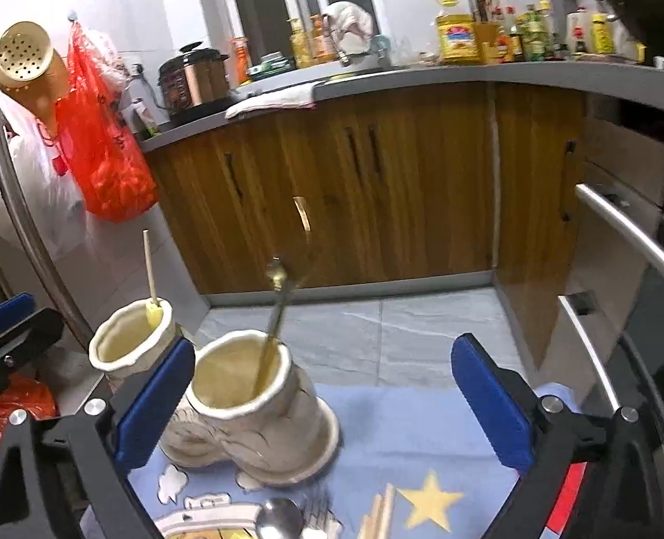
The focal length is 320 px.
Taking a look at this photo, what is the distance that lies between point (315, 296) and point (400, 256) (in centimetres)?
37.4

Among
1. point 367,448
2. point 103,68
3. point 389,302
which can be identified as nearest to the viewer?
point 367,448

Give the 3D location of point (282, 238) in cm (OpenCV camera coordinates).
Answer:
(-17.6, -11.1, 111.8)

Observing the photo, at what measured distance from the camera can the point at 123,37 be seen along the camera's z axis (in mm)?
799

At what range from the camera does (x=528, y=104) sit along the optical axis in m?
0.528

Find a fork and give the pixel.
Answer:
(310, 527)

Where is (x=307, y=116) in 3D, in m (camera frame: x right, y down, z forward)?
(-0.072, -0.454, 0.869)

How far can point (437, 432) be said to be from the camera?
0.246m

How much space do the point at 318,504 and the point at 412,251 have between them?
952mm

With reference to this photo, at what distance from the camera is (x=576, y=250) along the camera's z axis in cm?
45.6

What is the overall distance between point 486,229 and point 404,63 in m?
0.747

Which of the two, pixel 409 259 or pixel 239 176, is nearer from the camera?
pixel 239 176

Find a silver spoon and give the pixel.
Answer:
(278, 524)

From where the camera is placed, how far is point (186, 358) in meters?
0.100

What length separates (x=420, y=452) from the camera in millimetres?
233

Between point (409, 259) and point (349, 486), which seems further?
point (409, 259)

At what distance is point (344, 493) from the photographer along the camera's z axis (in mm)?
218

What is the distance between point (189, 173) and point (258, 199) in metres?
0.278

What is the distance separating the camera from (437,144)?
2.827 feet
